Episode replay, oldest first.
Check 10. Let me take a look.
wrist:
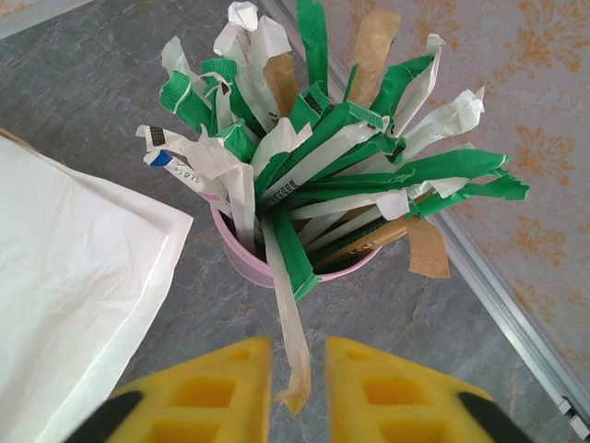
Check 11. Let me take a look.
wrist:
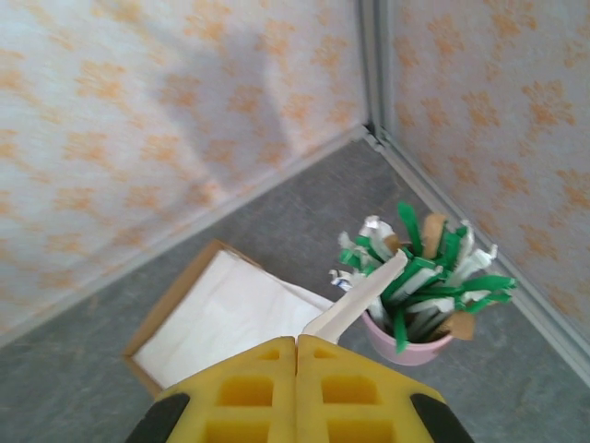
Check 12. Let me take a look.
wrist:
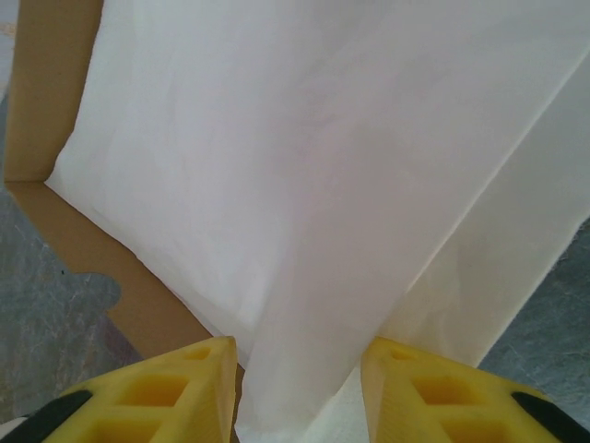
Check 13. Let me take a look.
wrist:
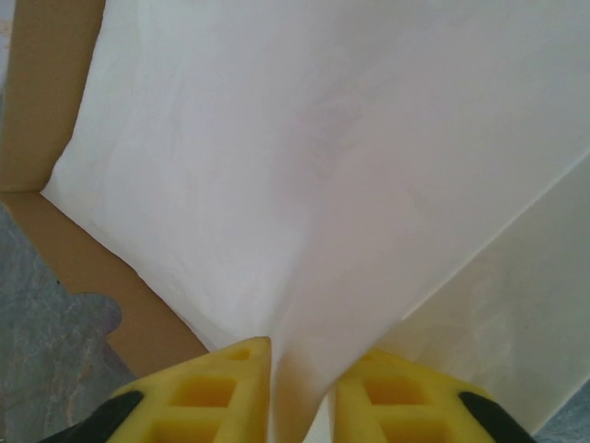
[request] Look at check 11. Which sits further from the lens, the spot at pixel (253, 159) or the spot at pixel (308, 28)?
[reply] The spot at pixel (253, 159).
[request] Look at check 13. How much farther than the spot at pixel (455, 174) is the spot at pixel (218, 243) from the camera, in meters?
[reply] 0.048 metres.
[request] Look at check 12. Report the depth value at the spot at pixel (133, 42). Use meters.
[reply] 0.193 metres.
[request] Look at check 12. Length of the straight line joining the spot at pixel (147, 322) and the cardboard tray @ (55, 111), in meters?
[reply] 0.143 metres.
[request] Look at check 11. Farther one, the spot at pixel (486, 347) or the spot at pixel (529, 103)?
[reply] The spot at pixel (486, 347).
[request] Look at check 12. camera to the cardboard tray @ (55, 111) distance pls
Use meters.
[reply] 0.215 metres.
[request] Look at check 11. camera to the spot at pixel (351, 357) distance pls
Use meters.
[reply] 0.078 metres.
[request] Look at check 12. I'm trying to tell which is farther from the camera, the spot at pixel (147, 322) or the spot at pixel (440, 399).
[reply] The spot at pixel (147, 322).
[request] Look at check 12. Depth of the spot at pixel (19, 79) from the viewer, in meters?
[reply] 0.196 metres.
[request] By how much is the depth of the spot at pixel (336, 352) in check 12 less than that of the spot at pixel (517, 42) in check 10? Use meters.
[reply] 0.159 metres.
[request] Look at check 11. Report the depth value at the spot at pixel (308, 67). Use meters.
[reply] 0.533 metres.
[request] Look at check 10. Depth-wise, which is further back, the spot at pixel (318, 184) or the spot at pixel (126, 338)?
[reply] The spot at pixel (126, 338).
